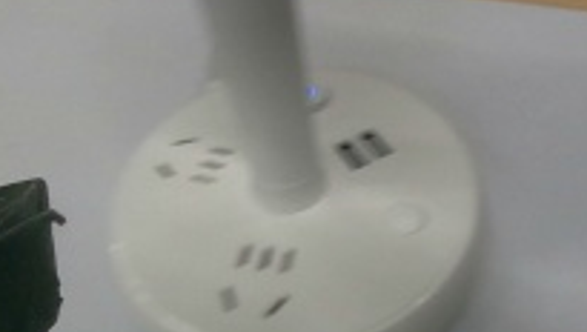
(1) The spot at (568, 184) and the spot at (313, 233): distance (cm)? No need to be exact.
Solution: approximately 10 centimetres
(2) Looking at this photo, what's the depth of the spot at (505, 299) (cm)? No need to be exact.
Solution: approximately 19 centimetres
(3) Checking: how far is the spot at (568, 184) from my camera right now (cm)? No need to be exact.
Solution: approximately 22 centimetres
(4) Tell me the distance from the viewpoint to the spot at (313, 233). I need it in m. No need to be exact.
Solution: approximately 0.18 metres
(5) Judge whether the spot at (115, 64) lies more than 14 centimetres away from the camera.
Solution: yes
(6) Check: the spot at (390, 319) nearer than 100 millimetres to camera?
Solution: no
